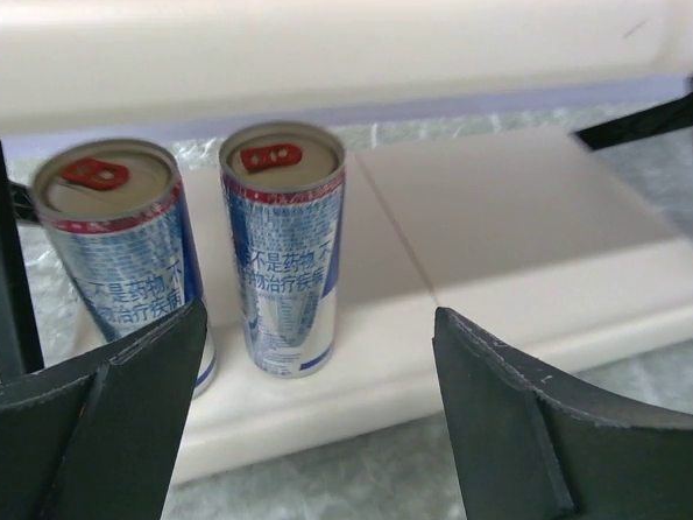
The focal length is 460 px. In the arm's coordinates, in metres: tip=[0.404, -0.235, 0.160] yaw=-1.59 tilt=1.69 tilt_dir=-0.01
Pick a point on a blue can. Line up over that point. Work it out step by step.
Blue can: pixel (282, 168)
Spot straight below the gripper: (305, 483)
Gap right in the picture: about -0.017 m
Gap up in the picture: about 0.060 m
Picture right, in the arm's axes = (cos(yaw), sin(yaw)) = (cos(-1.59), sin(-1.59)) = (-0.019, -1.000)
Picture up, in the arm's axes = (-sin(yaw), cos(yaw)) = (1.000, -0.019)
Move = gap right * picture right + gap up * picture up = -0.017 * (-0.019, -1.000) + 0.060 * (1.000, -0.019) = (0.060, 0.016) m
New position = tip + move = (0.404, -0.235) + (0.060, 0.016) = (0.464, -0.219) m
Length of the move = sqrt(0.060^2 + 0.016^2) = 0.062 m
Already lined up (within 0.02 m)? 0.062 >= 0.02, so no
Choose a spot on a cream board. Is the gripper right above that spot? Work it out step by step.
Cream board: pixel (507, 229)
Spot straight below the gripper: (305, 483)
Gap right in the picture: about 0.148 m
Gap up in the picture: about 0.186 m
Picture right, in the arm's axes = (cos(yaw), sin(yaw)) = (cos(-1.59), sin(-1.59)) = (-0.019, -1.000)
Picture up, in the arm's axes = (-sin(yaw), cos(yaw)) = (1.000, -0.019)
Move = gap right * picture right + gap up * picture up = 0.148 * (-0.019, -1.000) + 0.186 * (1.000, -0.019) = (0.183, -0.152) m
New position = tip + move = (0.404, -0.235) + (0.183, -0.152) = (0.587, -0.387) m
Length of the move = sqrt(0.183^2 + (-0.152)^2) = 0.238 m
Lined up (within 0.02 m)? 0.238 >= 0.02, so no
